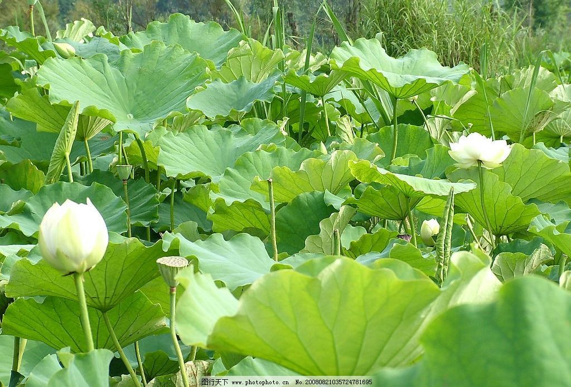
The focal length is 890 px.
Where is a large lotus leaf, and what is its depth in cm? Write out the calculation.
Position in the image: (329, 319)
Endpoints: (214, 328), (425, 311)
Size in pixels = sqrt((425 - 214)^2 + (328 - 311)^2) = 212 px
Actual size: about 33.8 cm
Depth = focal length * actual size / size in pixels = 890 * 33.8 / 212 = 141.9 cm
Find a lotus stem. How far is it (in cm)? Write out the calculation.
Position in the image: (483, 206)
Endpoints: (478, 161), (493, 250)
Size in pixels = sqrt((493 - 478)^2 + (250 - 161)^2) = 90 px
Actual size: about 26.2 cm
Depth = focal length * actual size / size in pixels = 890 * 26.2 / 90 = 259.1 cm
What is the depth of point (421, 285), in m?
1.399
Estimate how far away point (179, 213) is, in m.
3.239
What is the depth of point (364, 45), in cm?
350.2
